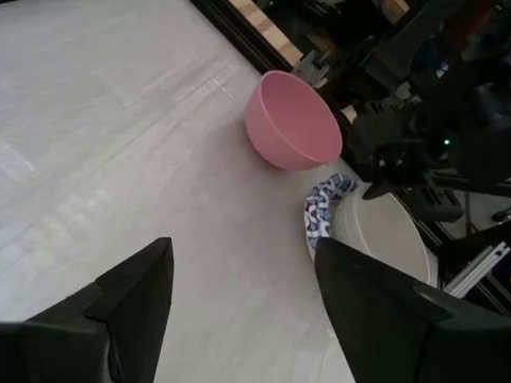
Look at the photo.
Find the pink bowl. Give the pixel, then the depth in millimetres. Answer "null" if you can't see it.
x=295, y=119, 519 mm
